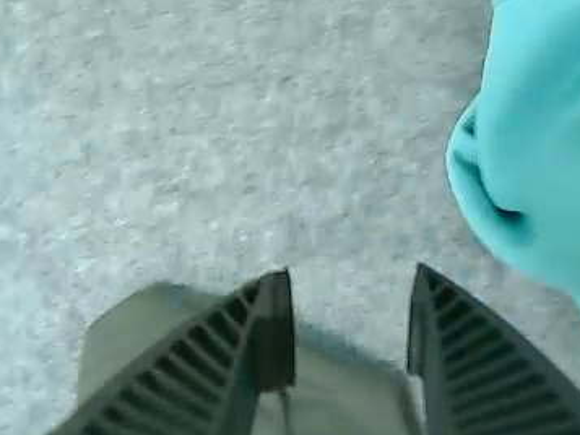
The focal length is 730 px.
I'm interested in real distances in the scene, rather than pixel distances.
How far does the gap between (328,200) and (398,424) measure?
0.083 m

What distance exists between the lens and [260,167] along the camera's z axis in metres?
0.289

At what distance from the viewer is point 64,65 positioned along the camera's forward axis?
32.8 cm

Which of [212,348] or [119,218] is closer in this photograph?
[212,348]

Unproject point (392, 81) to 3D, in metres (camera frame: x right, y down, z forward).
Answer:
(0.039, -0.051, 0.273)

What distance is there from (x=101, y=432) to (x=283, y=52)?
8.58 inches

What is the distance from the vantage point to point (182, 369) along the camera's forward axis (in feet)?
0.346

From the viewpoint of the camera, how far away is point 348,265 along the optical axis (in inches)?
10.69

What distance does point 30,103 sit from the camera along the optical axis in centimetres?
33.2

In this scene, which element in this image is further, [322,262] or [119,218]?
[119,218]

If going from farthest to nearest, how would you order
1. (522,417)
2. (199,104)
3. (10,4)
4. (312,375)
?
(10,4), (199,104), (312,375), (522,417)

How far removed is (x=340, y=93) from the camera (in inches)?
11.01

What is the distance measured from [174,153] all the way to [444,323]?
20.5 centimetres

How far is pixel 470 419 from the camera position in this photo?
0.307 feet

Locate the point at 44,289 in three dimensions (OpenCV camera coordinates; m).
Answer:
(-0.102, 0.030, 0.318)

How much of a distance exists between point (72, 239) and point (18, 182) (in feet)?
0.127

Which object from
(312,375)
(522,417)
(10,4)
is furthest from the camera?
(10,4)

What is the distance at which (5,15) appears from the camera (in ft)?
1.122

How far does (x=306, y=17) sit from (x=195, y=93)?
5.5cm

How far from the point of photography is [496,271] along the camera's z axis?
0.254 metres

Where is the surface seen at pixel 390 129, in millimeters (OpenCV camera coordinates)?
(38, -33, 271)

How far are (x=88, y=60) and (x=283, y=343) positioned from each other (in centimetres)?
23.7
